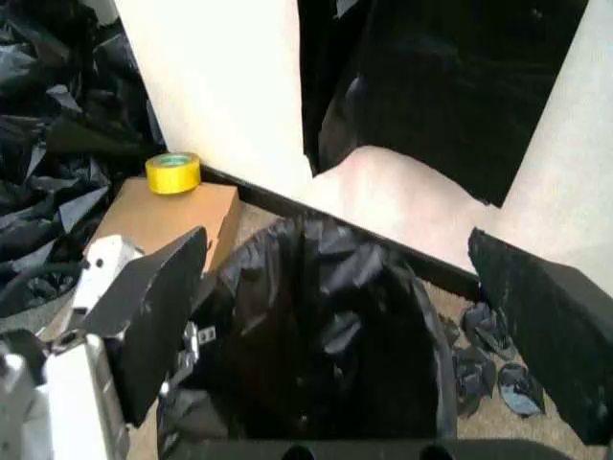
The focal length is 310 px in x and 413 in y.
**Guess how far the surface at column 532, row 29 is from the lens.**
30.4 centimetres

**Guess how far the surface at column 79, row 243 is from the lens.**
72.8 centimetres

**Guess how far the surface at column 454, row 260 is from the lens.**
59.6 centimetres

**Guess how far the surface at column 75, row 226 is from the lens.**
71.3 centimetres

**Guess how far the surface at column 332, row 247 is from the lens.**
36.3 centimetres

**Guess how far the surface at column 551, row 419 is from the lens.**
49.5 centimetres

